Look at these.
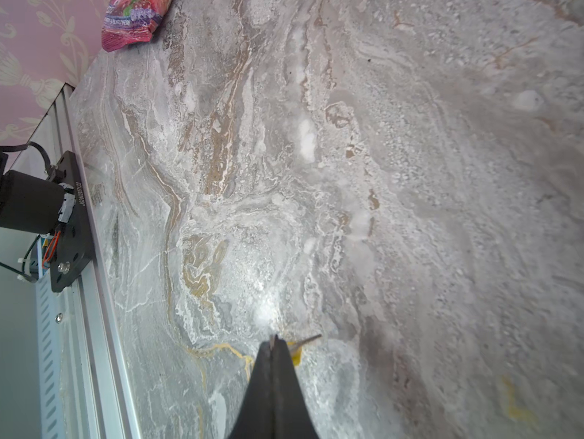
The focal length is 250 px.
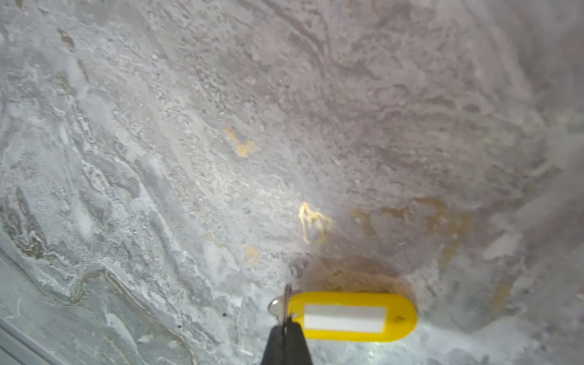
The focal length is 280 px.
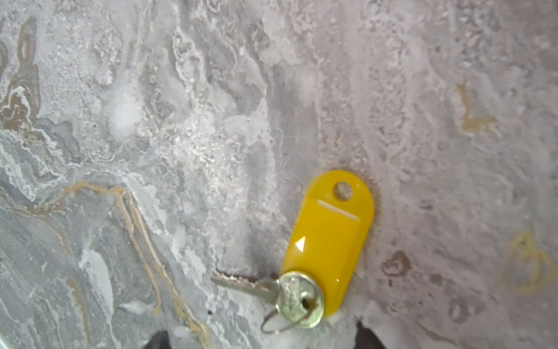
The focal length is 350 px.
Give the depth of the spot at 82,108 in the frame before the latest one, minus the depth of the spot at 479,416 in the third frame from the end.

28 millimeters

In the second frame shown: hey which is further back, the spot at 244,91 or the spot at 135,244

the spot at 135,244

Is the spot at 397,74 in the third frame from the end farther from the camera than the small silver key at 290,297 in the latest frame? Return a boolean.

true

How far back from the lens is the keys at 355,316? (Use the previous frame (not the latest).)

108 millimeters

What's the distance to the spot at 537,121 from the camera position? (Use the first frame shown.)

125 millimeters

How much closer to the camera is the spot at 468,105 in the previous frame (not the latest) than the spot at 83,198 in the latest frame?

60 millimeters

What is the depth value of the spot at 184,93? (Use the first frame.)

257 millimeters

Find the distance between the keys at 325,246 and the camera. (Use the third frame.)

111 millimeters

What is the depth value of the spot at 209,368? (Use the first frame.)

167 millimeters

